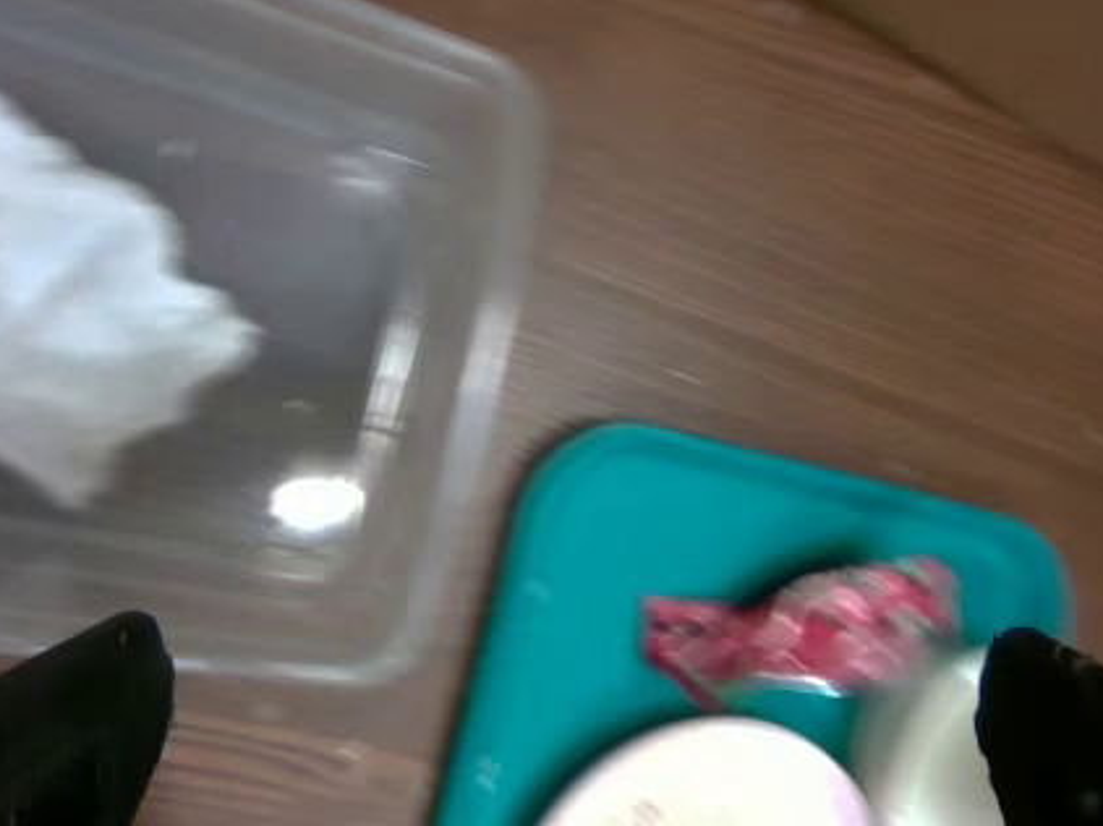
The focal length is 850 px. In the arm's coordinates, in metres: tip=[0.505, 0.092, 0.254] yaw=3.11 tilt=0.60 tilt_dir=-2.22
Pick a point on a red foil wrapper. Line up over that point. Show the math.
Red foil wrapper: pixel (845, 631)
Spot straight below the gripper: (337, 453)
Offset right in the picture ≈ 0.214 m
Offset up in the picture ≈ -0.080 m
Picture right, in the arm's axes = (cos(yaw), sin(yaw)) = (cos(3.11), sin(3.11)) = (-1.000, 0.032)
Picture up, in the arm's axes = (-sin(yaw), cos(yaw)) = (-0.032, -1.000)
Move = offset right · picture right + offset up · picture up = 0.214 · (-1.000, 0.032) + (-0.080) · (-0.032, -1.000) = (-0.211, 0.087) m
Target = tip + move = (0.505, 0.092) + (-0.211, 0.087) = (0.294, 0.179) m
Length of the move = √((-0.211)² + 0.087²) = 0.228 m
Lined up before moving (within 0.02 m)? 0.228 ≥ 0.02, so no
